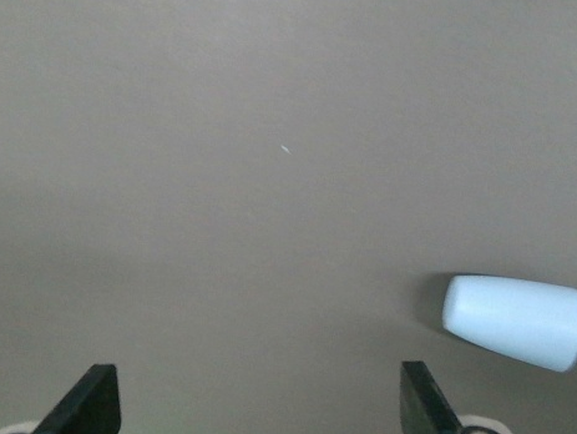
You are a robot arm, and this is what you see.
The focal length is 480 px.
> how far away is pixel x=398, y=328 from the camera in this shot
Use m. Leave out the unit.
0.503
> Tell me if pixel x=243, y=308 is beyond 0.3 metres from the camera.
yep
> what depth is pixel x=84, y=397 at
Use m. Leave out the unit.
0.128
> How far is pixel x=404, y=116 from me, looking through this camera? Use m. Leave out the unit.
0.459
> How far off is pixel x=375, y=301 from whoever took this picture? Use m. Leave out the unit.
0.501
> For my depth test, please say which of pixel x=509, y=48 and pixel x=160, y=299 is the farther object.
pixel x=160, y=299
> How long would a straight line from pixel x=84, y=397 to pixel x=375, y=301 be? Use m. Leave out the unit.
0.401
